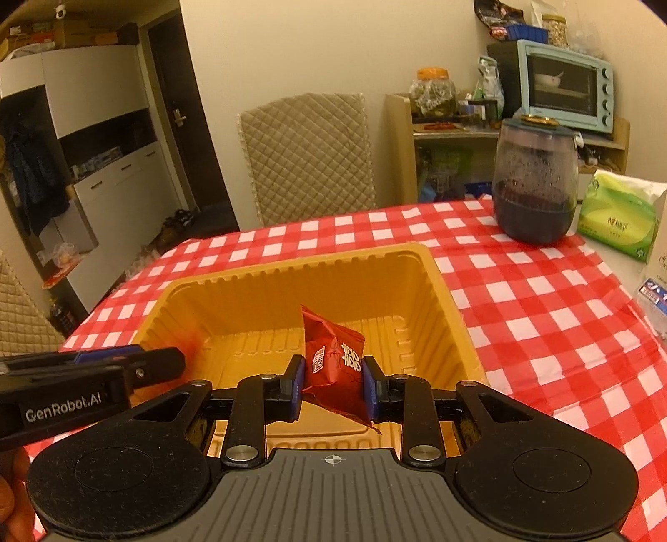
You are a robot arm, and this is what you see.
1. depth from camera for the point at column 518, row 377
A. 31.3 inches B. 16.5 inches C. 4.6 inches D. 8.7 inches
D. 8.7 inches
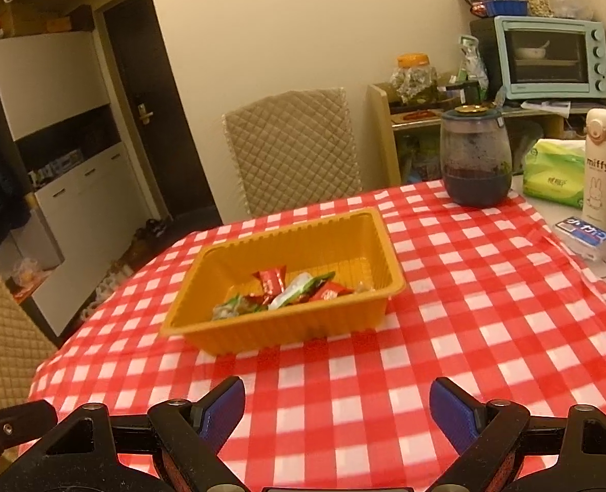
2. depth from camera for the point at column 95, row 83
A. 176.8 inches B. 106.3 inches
B. 106.3 inches
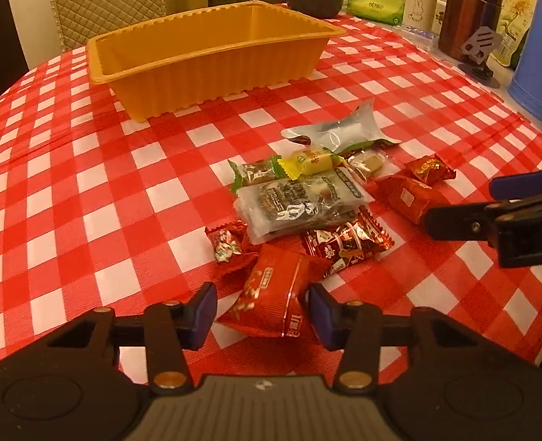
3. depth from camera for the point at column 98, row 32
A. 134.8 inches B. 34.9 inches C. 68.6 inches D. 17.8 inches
B. 34.9 inches
